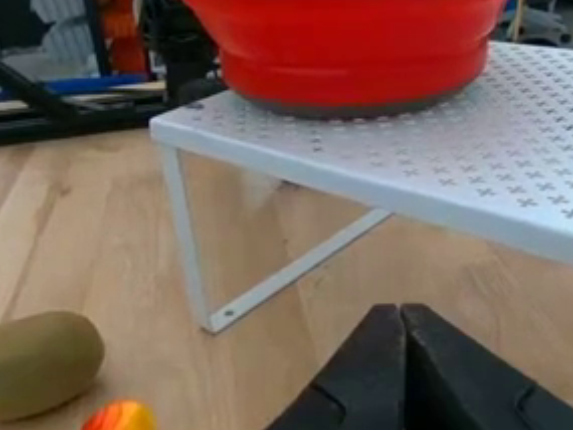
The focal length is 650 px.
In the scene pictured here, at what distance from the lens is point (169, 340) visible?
39.5 centimetres

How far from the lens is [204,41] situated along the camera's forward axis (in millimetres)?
718

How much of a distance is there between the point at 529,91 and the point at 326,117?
108 millimetres

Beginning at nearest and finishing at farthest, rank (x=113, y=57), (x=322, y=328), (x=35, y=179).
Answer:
(x=322, y=328) < (x=35, y=179) < (x=113, y=57)

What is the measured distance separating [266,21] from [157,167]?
1.296 ft

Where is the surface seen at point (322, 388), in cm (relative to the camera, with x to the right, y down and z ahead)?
(0.4, 2.0, 7.4)

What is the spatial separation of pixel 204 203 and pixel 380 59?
1.034ft

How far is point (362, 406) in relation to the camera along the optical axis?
6.8 centimetres

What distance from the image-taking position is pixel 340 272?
17.47 inches

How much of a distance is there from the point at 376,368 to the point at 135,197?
52.7 centimetres

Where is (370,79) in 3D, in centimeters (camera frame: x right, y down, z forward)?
(3.6, -5.8, 27.6)

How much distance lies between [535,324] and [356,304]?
10.8 centimetres

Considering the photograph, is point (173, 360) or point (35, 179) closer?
point (173, 360)

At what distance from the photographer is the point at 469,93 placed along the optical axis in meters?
0.325

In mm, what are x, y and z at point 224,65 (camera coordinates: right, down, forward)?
(-30, -73, 320)

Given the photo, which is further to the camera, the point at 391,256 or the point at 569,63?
the point at 391,256

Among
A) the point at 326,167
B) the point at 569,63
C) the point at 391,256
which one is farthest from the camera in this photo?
the point at 391,256

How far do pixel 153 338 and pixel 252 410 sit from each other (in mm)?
92

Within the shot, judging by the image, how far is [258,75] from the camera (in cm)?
29.6

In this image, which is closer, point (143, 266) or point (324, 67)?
point (324, 67)

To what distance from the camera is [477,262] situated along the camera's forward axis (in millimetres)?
436

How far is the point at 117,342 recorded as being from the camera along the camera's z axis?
399mm

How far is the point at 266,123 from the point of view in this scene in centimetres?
31.0
